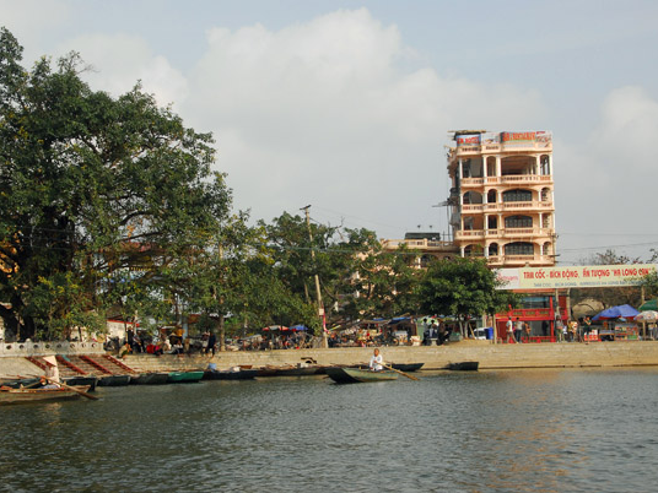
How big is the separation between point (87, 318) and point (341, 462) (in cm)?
2087

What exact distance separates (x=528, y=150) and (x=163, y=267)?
3561cm

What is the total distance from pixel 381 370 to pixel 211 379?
8733 mm

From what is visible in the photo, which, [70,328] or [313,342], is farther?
[313,342]

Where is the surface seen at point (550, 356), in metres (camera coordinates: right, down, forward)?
(11.75, 5.83, 41.20)

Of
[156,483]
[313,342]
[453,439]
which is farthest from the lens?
[313,342]

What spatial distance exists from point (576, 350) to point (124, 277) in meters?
23.5

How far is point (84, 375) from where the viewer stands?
35.5 meters

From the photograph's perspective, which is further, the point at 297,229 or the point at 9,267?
the point at 297,229

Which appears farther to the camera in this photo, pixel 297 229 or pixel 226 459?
pixel 297 229

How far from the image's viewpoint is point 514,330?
169ft

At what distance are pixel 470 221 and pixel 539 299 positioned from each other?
505 inches

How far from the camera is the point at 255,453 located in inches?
707

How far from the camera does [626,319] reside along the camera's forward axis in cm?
4665

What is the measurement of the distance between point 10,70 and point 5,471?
80.4ft

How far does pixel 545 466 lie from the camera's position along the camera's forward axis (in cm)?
1565

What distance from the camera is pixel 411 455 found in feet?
56.3

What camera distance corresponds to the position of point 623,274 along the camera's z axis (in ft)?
153

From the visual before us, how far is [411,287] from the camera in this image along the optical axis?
162ft

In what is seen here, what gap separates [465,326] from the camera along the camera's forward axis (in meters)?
46.8

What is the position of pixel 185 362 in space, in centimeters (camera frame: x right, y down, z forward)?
(-736, 597, 3986)

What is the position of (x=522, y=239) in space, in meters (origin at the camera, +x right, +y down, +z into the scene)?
(15.50, -0.54, 62.29)

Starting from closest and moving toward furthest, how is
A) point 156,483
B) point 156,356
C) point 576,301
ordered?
point 156,483, point 156,356, point 576,301
